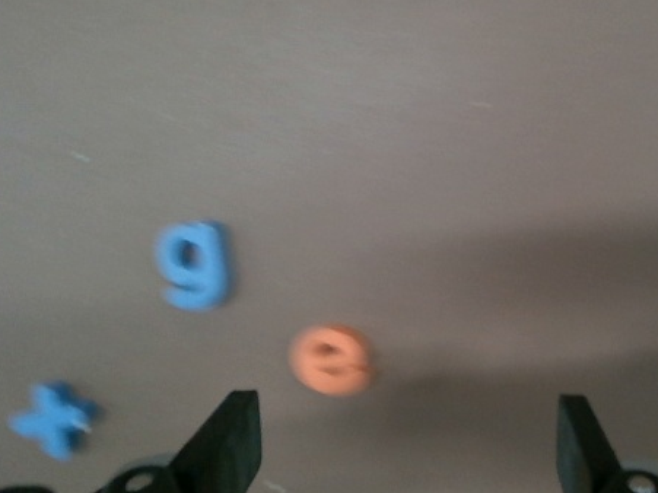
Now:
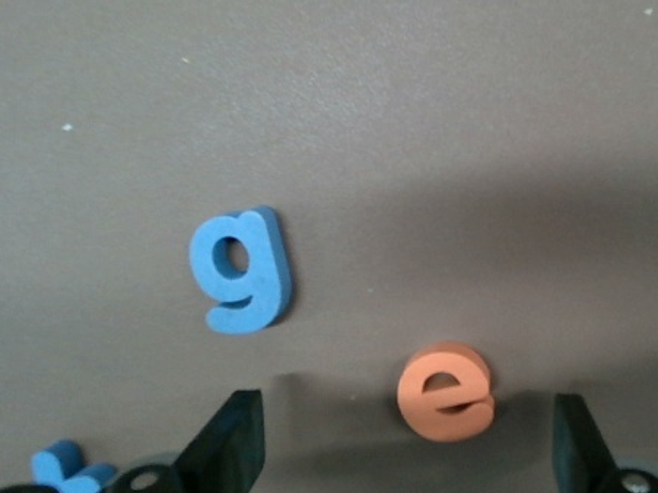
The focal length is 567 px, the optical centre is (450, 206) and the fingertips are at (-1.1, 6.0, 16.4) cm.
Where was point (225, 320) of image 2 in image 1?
[179, 298]
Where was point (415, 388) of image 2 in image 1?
[309, 354]
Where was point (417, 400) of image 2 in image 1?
[310, 361]
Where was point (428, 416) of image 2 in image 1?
[318, 374]
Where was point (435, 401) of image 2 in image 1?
[323, 364]
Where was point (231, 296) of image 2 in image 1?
[185, 282]
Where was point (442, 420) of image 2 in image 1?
[328, 378]
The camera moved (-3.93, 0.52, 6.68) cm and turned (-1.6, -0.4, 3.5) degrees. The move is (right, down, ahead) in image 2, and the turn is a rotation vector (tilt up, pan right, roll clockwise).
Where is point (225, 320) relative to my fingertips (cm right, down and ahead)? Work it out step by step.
Match in image 1: (179, 298)
Lens distortion: small
With the camera's turn undone = (179, 298) rotated by (1.6, 0.4, -3.5) degrees = (191, 298)
Shift in x = 191 - 225 = -34 px
Pixels from centre = 191 - 450 = -259 px
Depth = (focal length * move right - pixels from centre * move ahead) / shift = (567 * (-3.93) - (-259) * 6.68) / (-34) = (-2228.31 - (-1730.12)) / (-34) = -498.19 / (-34) = 14.7 cm
Right of the camera = (x - centre x) * depth / focal length = (225 - 450) * 14.7 / 567 = -5.8 cm
Down from the camera = (y - centre y) * depth / focal length = (320 - 206) * 14.7 / 567 = 3.0 cm
From the fingertips = (right, down, depth) - fingertips = (-5.8, 3.0, 14.7) - (-1.1, 6.0, 16.4) = (-4.7, -3.0, -1.7) cm
Is that point where the fingertips would close? no
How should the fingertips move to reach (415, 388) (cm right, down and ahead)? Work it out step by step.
Match in image 1: (309, 354)
Lens distortion: small
With the camera's turn undone = (309, 354) rotated by (1.6, 0.4, -3.5) degrees = (323, 345)
Shift in x = 323 - 415 = -92 px
Pixels from centre = 323 - 450 = -127 px
Depth = (focal length * move right - pixels from centre * move ahead) / shift = (567 * (-3.93) - (-127) * 6.68) / (-92) = (-2228.31 - (-848.36)) / (-92) = -1379.95 / (-92) = 15.0 cm
Right of the camera = (x - centre x) * depth / focal length = (415 - 450) * 15.0 / 567 = -0.9 cm
Down from the camera = (y - centre y) * depth / focal length = (388 - 206) * 15.0 / 567 = 4.8 cm
From the fingertips = (right, down, depth) - fingertips = (-0.9, 4.8, 15.0) - (-1.1, 6.0, 16.4) = (0.2, -1.2, -1.4) cm
Is that point where the fingertips would close? maybe
